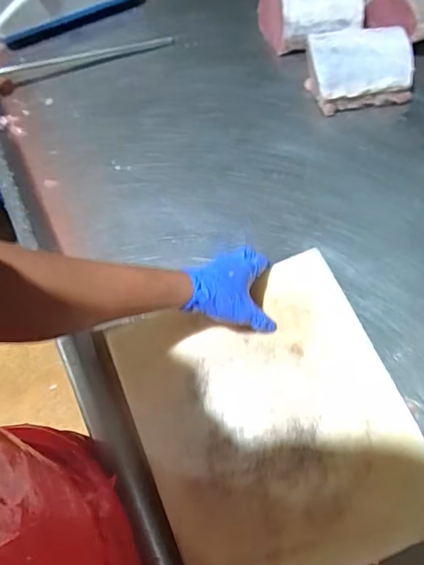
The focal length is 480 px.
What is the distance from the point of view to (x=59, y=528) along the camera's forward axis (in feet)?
0.906

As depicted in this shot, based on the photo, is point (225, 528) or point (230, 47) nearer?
point (225, 528)

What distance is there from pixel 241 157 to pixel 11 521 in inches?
25.37

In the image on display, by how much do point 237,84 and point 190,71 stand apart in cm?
8.7

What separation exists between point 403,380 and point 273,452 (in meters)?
0.193

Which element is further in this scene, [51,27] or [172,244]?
[51,27]

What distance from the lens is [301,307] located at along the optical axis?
2.013 feet

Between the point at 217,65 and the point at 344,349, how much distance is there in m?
0.554

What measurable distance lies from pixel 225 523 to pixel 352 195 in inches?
19.47

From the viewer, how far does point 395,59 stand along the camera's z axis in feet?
2.517

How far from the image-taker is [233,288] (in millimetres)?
557

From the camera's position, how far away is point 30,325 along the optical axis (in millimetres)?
458

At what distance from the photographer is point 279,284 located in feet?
2.078

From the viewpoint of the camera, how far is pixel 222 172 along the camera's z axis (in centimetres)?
76.9

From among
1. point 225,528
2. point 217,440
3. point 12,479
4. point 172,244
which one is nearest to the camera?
point 12,479

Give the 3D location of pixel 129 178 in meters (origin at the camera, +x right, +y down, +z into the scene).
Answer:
(-0.121, -0.148, 0.790)

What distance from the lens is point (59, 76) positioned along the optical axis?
0.927 m

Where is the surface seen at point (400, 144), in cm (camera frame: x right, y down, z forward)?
(30.0, -20.7, 76.6)

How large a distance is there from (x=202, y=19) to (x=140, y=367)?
0.667 meters

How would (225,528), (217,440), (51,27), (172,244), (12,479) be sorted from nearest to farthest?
1. (12,479)
2. (225,528)
3. (217,440)
4. (172,244)
5. (51,27)

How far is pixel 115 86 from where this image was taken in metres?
0.893

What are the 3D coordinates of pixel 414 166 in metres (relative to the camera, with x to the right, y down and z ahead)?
(0.313, -0.168, 0.738)

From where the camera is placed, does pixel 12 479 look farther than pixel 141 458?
No
